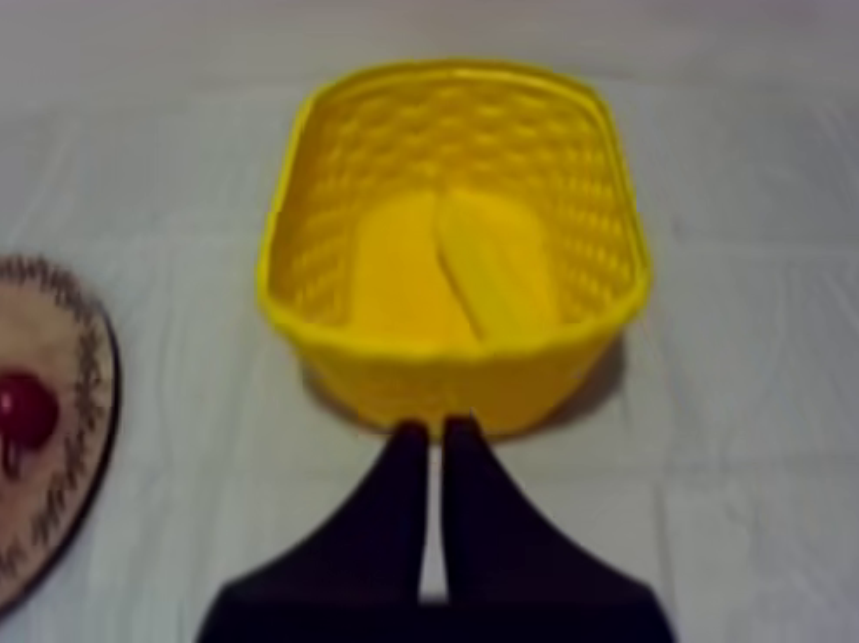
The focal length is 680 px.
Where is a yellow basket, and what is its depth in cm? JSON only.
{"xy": [449, 371], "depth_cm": 28.0}
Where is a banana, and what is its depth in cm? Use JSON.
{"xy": [492, 268], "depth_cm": 43.2}
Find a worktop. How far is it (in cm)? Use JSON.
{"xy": [832, 338], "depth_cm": 40.2}
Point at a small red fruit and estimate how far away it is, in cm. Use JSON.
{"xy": [18, 409], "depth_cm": 32.9}
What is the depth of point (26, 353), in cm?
38.9
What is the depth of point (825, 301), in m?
0.419
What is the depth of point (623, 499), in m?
0.340
